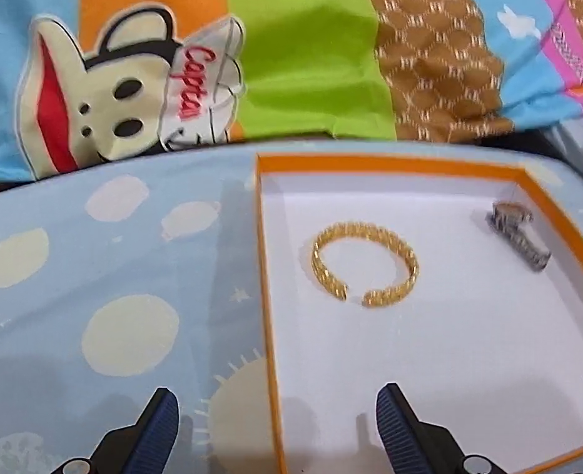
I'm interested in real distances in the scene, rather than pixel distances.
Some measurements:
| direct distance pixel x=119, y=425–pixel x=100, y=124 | 25 centimetres. |
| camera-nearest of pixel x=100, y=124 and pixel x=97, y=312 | Pixel x=97, y=312. |
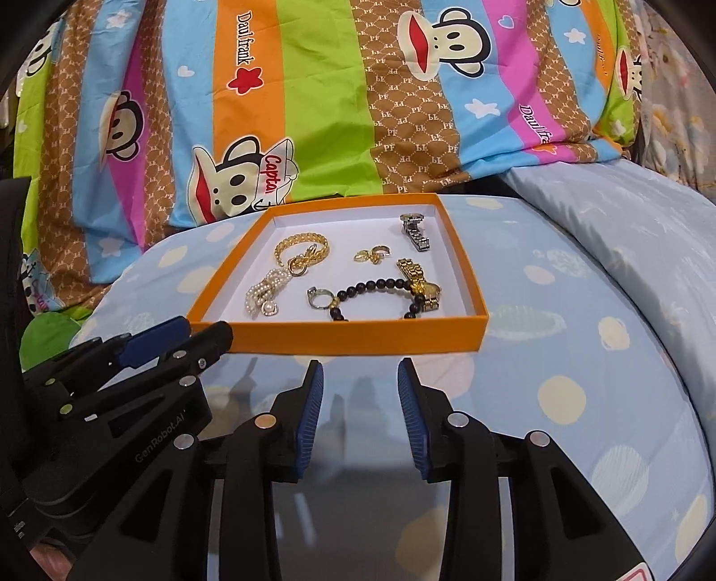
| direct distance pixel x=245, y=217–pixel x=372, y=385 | 34 centimetres. |
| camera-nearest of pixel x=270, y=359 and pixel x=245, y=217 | Pixel x=270, y=359. |
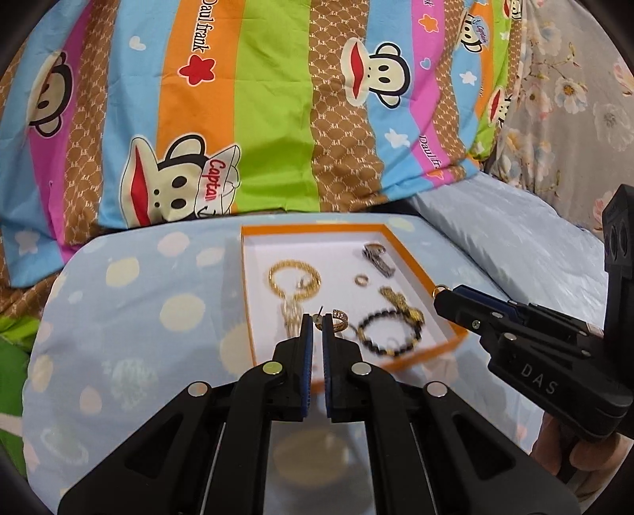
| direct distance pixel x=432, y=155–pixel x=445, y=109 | 21 centimetres. |
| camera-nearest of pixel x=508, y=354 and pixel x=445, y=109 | Pixel x=508, y=354. |
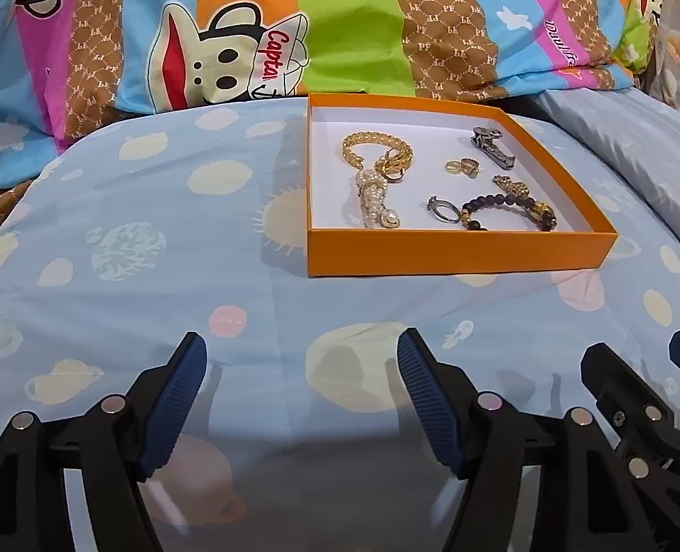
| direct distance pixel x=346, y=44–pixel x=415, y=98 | 16 centimetres. |
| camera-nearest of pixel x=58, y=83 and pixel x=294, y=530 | Pixel x=294, y=530. |
